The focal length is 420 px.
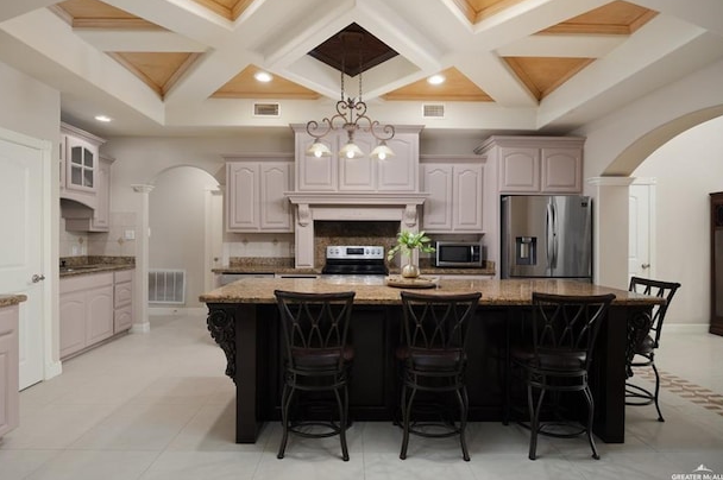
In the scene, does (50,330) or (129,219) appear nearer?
(50,330)

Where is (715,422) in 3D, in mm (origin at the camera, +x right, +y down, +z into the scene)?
(2412, 1244, 2896)

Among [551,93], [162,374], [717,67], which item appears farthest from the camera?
[551,93]

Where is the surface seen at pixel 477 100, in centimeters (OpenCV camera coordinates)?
(136, -164, 496)

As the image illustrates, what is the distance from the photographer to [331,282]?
3182 mm

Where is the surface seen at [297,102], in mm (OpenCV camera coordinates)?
(-741, -1601, 4922)

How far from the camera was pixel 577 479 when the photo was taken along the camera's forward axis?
7.17ft

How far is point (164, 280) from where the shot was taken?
266 inches

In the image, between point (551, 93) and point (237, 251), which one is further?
point (237, 251)

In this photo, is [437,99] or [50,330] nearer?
[50,330]

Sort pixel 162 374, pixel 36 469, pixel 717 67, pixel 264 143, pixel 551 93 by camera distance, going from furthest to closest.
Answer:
pixel 264 143 > pixel 551 93 > pixel 162 374 > pixel 717 67 > pixel 36 469

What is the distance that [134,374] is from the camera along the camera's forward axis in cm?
380

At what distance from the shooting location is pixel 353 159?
4949mm

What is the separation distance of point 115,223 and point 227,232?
4.91 ft

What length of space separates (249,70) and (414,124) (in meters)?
1.93

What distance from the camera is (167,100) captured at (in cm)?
476

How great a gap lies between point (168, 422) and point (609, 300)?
9.24 feet

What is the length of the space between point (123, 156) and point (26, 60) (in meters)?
2.45

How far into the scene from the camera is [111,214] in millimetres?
5509

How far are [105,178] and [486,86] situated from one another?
4.73m

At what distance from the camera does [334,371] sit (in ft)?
7.60

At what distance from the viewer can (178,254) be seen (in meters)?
6.80

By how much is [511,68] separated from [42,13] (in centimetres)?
395
